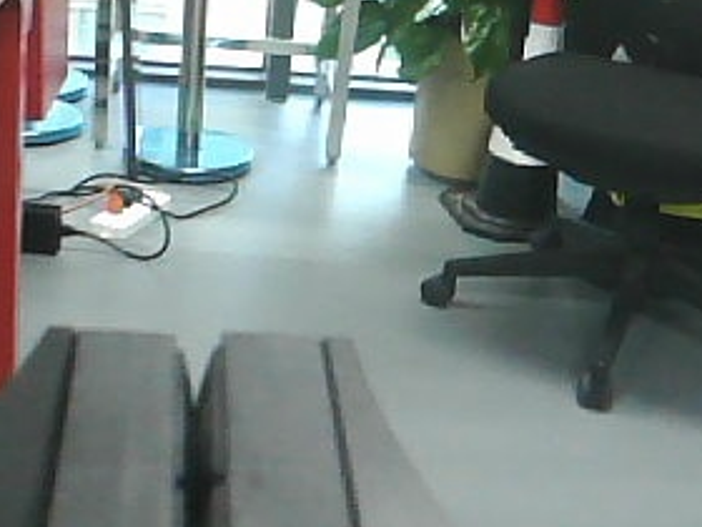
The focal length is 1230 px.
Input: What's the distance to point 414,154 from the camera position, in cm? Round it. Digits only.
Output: 298
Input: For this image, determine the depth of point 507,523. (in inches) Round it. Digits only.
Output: 67
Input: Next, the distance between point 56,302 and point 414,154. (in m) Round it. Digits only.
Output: 1.12
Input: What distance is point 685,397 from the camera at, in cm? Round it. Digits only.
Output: 210
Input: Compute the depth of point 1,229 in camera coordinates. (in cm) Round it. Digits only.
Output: 155
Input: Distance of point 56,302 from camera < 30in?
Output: no
